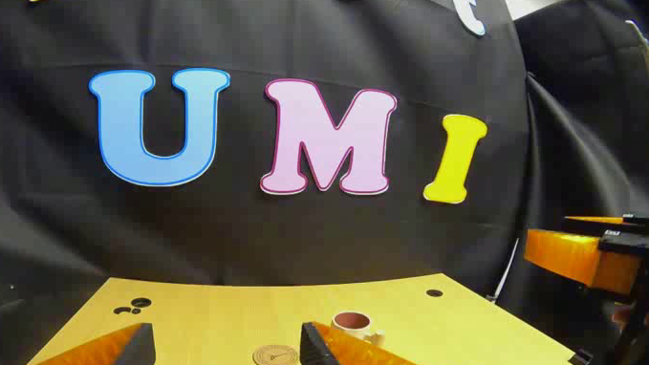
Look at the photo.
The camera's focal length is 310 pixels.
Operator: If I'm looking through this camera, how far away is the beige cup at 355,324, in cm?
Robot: Approx. 56.2 cm
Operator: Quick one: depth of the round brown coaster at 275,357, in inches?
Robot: Approx. 20.0 in
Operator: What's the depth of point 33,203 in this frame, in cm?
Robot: Approx. 50.2 cm
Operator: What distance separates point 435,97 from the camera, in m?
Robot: Approx. 0.841 m
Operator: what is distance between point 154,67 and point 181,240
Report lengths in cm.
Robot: Approx. 50.1 cm
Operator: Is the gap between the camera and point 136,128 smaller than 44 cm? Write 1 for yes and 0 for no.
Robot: 0
